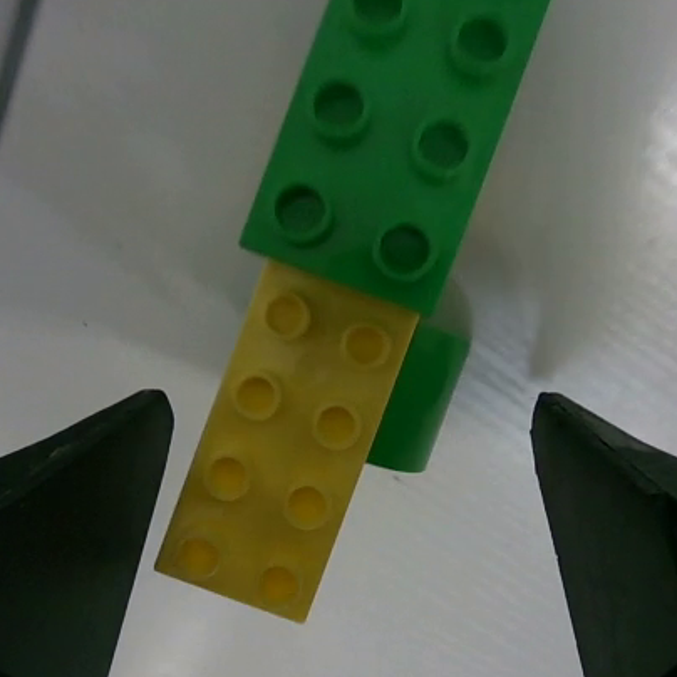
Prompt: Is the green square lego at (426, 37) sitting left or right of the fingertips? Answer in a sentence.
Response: To grasp the green square lego at (426, 37), the jaws have to slide right.

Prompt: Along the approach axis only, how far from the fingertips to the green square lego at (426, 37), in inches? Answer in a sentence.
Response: In the gripper's forward direction, the gap from the tips to the green square lego at (426, 37) measures 0.4 in.

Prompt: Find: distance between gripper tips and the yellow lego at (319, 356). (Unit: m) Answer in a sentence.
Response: Measured from the fingertips, the yellow lego at (319, 356) is 0.029 m away.

